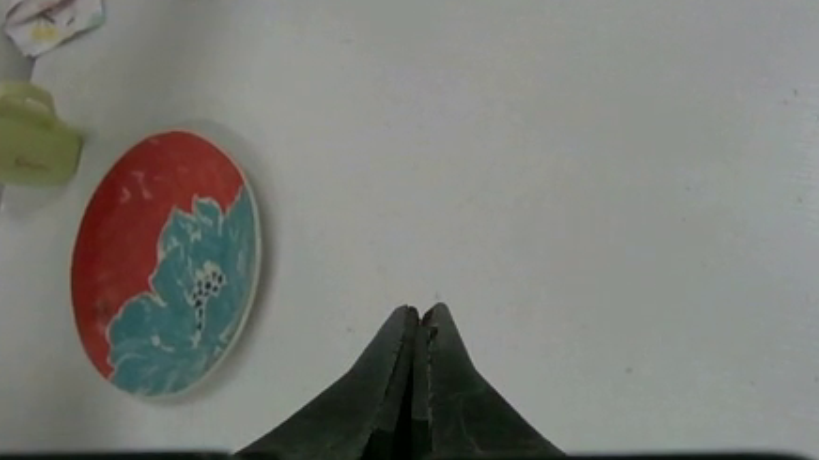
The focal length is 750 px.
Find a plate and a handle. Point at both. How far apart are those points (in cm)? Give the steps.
Plate: pixel (168, 248), depth ≈ 60.3 cm
Handle: pixel (21, 98), depth ≈ 62.9 cm
Offset across the image ≈ 18.7 cm
Depth offset = 62.9 - 60.3 = 2.6 cm
Total distance = √(offset across the image² + depth offset²) = √(18.7² + 2.6²) = 18.9 cm
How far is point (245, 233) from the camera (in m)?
0.557
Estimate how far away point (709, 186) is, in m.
0.410
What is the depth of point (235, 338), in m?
0.538
